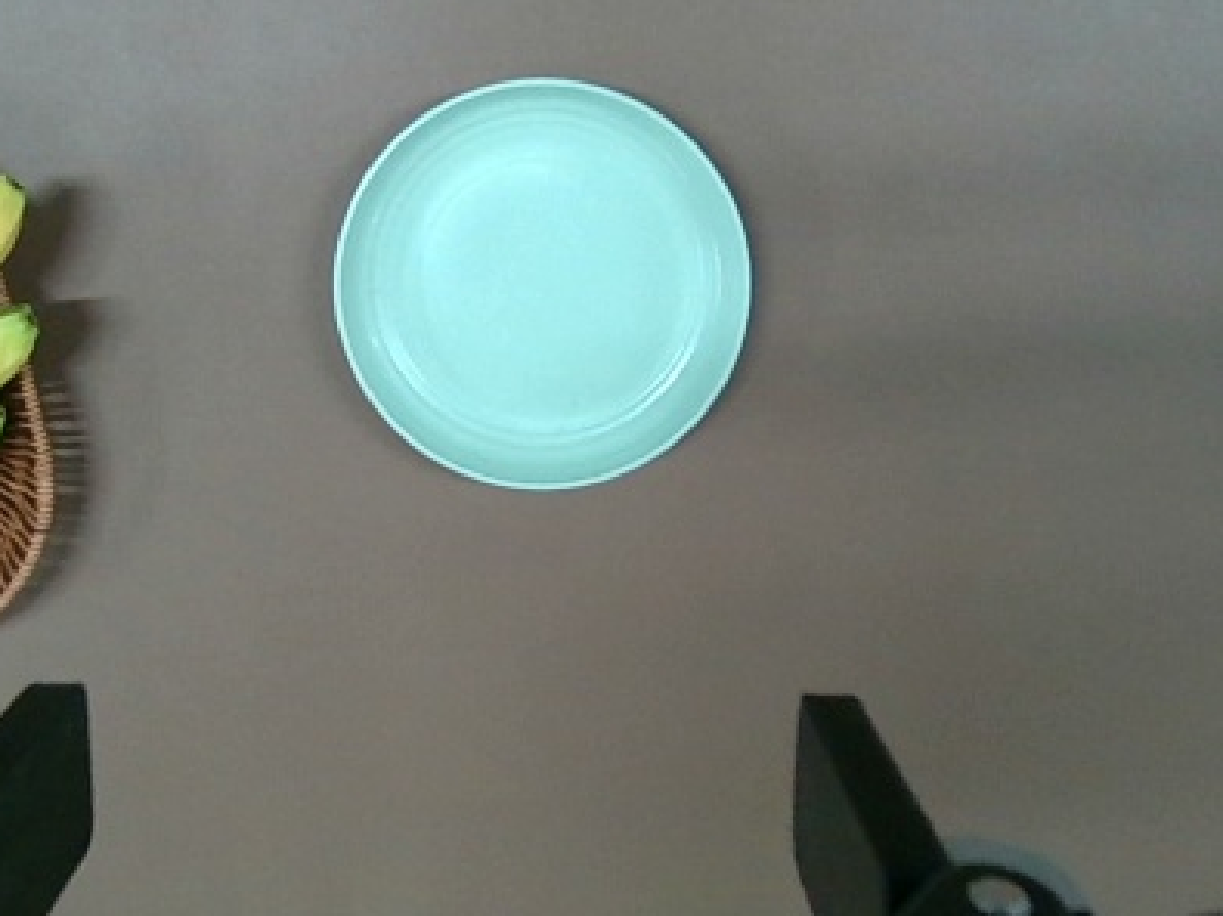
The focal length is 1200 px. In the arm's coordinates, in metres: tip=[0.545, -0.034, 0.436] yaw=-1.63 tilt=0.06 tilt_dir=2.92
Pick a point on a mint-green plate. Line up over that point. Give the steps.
Mint-green plate: pixel (543, 280)
Spot straight below the gripper: (508, 307)
Error right in the image ≈ 0.017 m
Error up in the image ≈ 0.014 m
Image right, in the arm's axes = (cos(yaw), sin(yaw)) = (cos(-1.63), sin(-1.63)) = (-0.059, -0.998)
Image up, in the arm's axes = (-sin(yaw), cos(yaw)) = (0.998, -0.059)
Move = error right * image right + error up * image up = 0.017 * (-0.059, -0.998) + 0.014 * (0.998, -0.059) = (0.013, -0.018) m
New position = tip + move = (0.545, -0.034) + (0.013, -0.018) = (0.558, -0.052) m
Distance to move = sqrt(0.013^2 + (-0.018)^2) = 0.022 m
Lined up already (within 0.02 m)? 0.022 >= 0.02, so no
